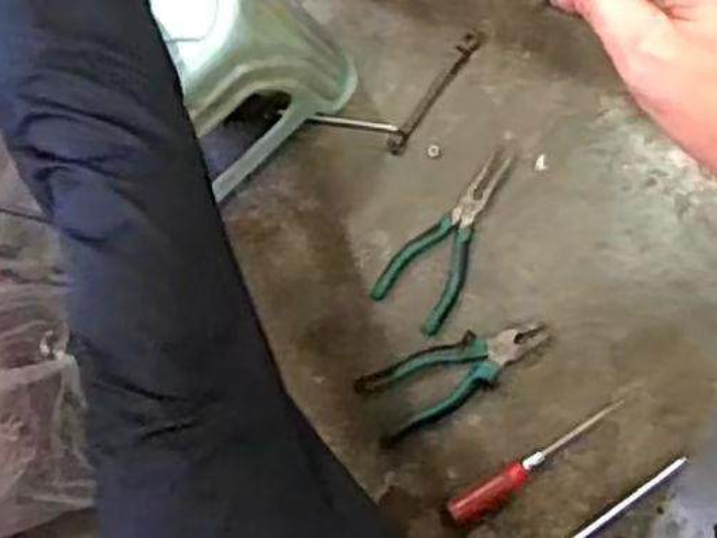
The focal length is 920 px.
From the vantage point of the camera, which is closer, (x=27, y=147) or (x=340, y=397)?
(x=27, y=147)

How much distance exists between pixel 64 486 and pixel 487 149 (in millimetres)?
505

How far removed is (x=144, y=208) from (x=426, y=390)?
0.377 metres

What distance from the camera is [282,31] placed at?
0.792m

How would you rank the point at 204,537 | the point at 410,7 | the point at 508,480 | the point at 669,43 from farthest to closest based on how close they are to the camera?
1. the point at 410,7
2. the point at 508,480
3. the point at 204,537
4. the point at 669,43

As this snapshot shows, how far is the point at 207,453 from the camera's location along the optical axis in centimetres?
58.9

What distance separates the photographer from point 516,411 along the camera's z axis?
898mm

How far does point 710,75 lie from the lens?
30.8 cm

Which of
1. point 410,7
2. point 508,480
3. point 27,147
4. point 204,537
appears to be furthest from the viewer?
point 410,7

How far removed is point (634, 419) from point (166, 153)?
0.505 meters

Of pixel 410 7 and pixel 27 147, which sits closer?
pixel 27 147

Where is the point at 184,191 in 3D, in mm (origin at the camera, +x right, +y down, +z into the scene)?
(-126, -56, 670)

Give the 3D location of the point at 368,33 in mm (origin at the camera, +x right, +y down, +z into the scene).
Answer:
(10, -236, 923)

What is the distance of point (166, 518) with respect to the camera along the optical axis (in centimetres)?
56.2

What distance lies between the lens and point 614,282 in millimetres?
899

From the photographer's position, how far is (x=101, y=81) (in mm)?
677

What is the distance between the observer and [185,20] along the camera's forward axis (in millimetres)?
745

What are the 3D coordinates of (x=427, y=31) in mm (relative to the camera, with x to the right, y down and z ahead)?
(71, -242, 937)

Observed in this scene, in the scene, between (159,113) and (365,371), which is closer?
(159,113)

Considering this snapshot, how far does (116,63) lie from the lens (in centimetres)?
69.1

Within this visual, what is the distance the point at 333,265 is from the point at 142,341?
0.361 metres

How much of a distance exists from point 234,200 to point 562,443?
416mm

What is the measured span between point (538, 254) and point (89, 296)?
461mm
